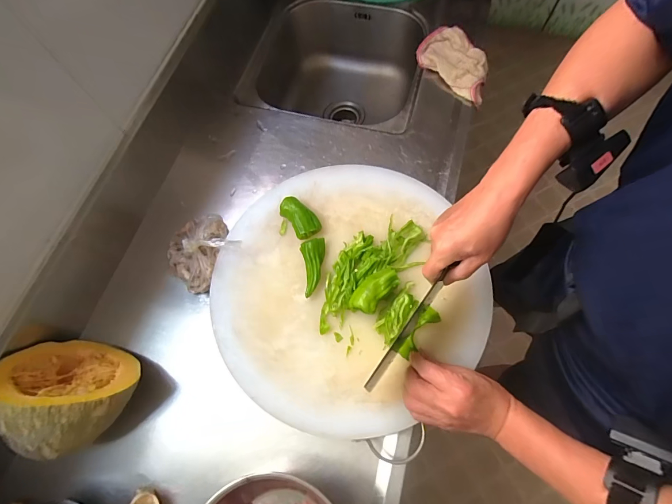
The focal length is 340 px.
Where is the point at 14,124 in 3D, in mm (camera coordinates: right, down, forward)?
(-536, -212, 565)

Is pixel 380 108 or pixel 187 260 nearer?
pixel 187 260

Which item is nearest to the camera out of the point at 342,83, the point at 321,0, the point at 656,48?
the point at 656,48

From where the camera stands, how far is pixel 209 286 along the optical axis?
0.533 meters

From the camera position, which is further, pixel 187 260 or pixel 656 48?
pixel 187 260

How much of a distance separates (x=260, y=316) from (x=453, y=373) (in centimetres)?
27.0

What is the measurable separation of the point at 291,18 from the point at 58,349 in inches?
33.32

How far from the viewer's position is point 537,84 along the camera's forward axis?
1557 mm

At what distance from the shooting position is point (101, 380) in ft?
1.477

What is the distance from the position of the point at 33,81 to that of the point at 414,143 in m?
0.584

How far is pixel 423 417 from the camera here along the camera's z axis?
0.400m

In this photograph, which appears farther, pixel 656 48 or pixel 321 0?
pixel 321 0

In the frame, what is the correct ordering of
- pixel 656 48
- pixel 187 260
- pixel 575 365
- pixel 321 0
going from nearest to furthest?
1. pixel 656 48
2. pixel 575 365
3. pixel 187 260
4. pixel 321 0

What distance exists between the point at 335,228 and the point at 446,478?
1.015 m

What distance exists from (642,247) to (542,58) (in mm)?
1721

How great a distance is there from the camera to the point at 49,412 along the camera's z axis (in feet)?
1.214

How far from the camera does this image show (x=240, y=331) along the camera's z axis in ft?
1.601

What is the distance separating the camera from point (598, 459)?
12.83 inches

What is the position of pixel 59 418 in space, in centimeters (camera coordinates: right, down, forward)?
(-30.8, 18.5, 37.8)

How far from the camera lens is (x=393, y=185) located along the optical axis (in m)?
0.568

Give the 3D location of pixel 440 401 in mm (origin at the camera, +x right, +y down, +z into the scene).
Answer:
(118, 170, 384)

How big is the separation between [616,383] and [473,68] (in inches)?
23.43

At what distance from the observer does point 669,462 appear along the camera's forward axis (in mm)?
311
